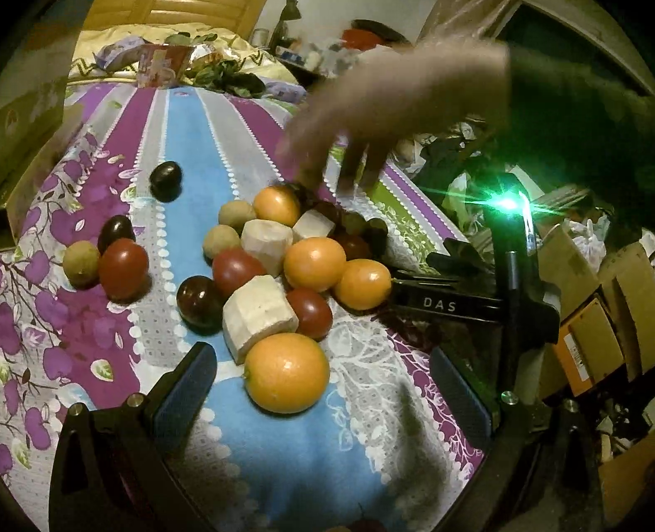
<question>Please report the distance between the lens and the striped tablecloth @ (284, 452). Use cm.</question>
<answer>8cm from the camera.</answer>
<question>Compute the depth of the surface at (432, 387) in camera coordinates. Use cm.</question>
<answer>Estimated at 14cm.</answer>
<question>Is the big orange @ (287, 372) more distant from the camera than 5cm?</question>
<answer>yes</answer>
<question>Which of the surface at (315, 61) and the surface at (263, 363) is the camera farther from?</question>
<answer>The surface at (315, 61), I'd say.</answer>
